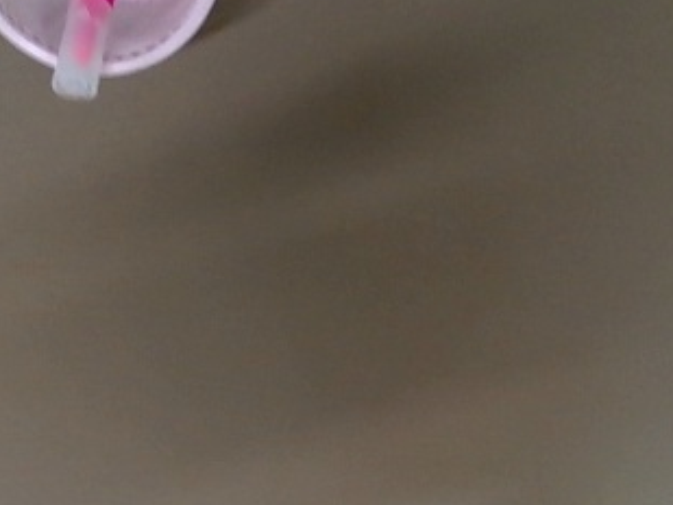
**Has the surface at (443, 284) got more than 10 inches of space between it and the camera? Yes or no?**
yes

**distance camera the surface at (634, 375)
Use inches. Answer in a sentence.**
Looking through the camera, the surface at (634, 375) is about 19.1 inches away.

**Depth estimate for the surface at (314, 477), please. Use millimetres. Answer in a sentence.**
From the viewpoint of this photo, the surface at (314, 477) is 516 millimetres away.

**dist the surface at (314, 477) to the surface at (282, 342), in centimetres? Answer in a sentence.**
In the real scene, the surface at (314, 477) and the surface at (282, 342) are separated by 10.3 centimetres, point to point.

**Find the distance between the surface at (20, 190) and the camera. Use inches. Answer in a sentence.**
The camera sees the surface at (20, 190) at a depth of 16.4 inches.

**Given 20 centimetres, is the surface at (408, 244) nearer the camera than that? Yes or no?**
no

